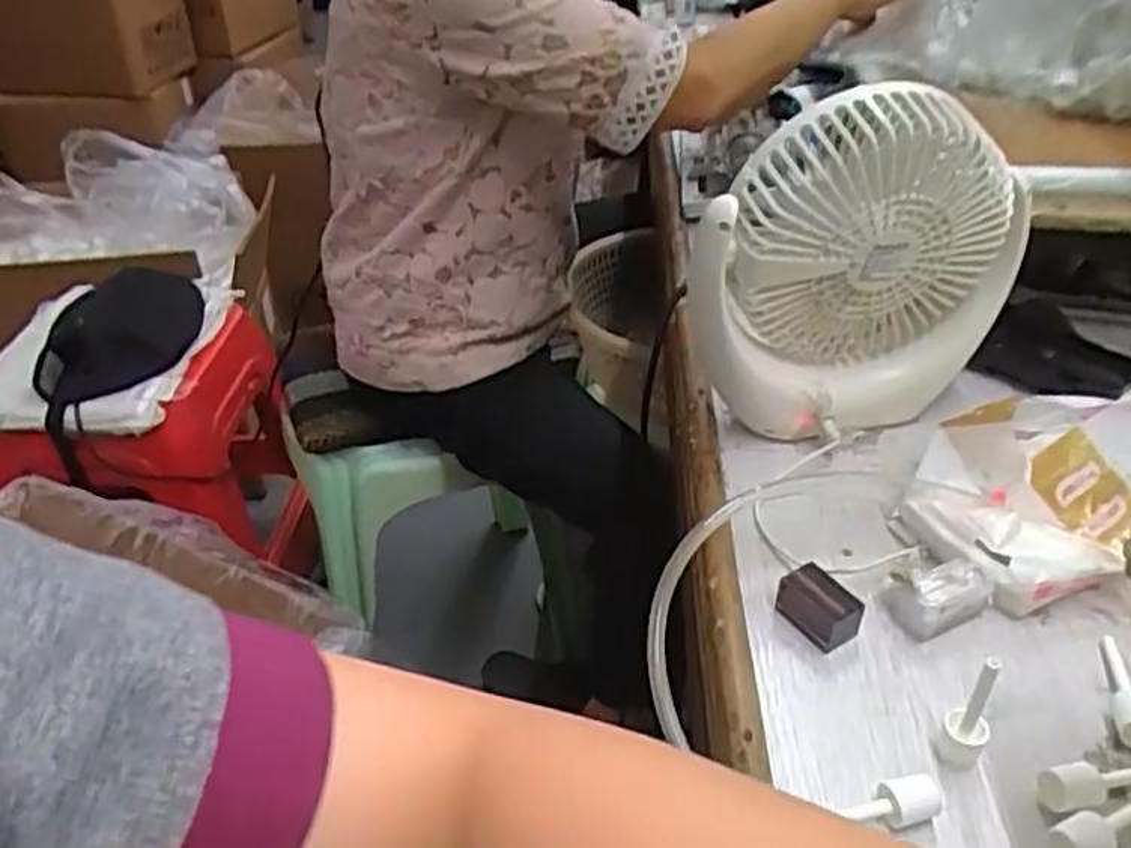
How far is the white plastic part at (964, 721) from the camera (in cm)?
40.9
